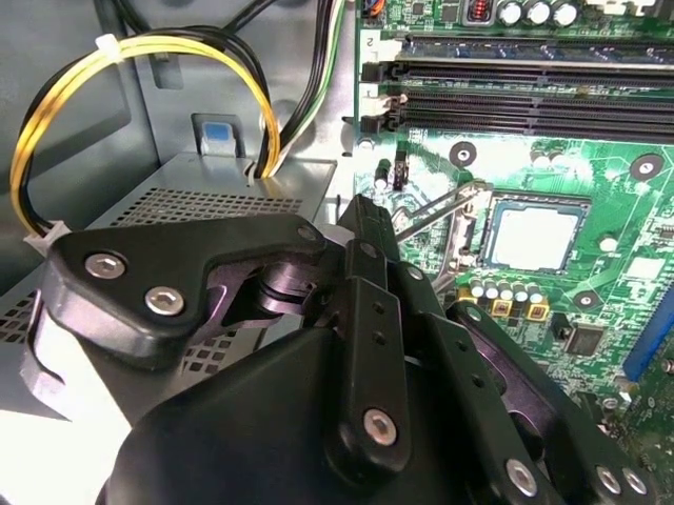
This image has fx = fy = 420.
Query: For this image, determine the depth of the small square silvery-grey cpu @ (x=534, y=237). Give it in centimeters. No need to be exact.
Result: Approximately 20 cm
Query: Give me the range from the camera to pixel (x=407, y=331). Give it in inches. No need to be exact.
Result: Approximately 4 in
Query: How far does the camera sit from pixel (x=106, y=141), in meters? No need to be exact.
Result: Approximately 0.19 m
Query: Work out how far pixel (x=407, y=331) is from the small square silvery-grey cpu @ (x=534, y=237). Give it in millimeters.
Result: Approximately 121 mm
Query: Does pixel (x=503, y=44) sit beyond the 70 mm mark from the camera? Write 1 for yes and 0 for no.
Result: 1
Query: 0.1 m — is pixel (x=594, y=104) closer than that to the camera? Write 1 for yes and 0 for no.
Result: 0
